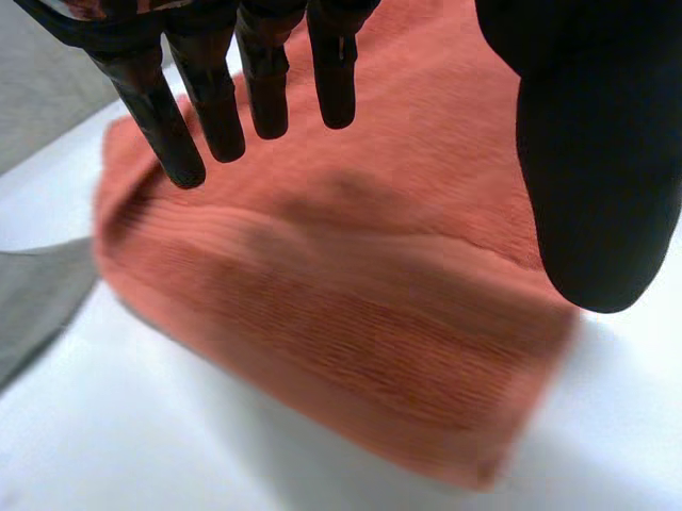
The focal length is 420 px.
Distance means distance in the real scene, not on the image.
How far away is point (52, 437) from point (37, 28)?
638mm

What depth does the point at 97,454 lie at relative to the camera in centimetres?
15.6

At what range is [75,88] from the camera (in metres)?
0.616

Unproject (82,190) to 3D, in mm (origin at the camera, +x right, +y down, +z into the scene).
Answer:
(-231, -62, 369)

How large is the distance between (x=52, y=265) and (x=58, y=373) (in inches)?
4.34

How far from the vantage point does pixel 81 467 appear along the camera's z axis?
0.501 feet

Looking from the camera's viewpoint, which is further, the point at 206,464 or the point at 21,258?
the point at 21,258

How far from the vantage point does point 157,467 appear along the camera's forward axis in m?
0.149

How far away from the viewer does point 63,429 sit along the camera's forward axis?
0.546 feet

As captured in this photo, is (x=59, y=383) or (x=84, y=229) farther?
(x=84, y=229)

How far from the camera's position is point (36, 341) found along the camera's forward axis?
0.211m

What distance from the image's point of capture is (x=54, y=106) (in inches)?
23.80

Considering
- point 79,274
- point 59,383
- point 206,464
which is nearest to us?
point 206,464

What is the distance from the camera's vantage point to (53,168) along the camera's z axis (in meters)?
0.479

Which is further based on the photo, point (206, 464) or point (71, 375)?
point (71, 375)

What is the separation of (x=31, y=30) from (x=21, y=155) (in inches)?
6.70

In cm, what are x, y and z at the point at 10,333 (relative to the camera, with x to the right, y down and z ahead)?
(-18.2, 4.1, 22.8)

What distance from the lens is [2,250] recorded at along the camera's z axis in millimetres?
311

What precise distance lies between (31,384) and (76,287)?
0.205ft

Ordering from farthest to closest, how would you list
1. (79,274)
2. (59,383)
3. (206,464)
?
(79,274), (59,383), (206,464)

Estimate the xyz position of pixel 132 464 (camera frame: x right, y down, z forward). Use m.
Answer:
(-0.076, 0.075, 0.151)

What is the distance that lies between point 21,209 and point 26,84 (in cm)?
28.8

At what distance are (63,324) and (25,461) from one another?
0.243 ft
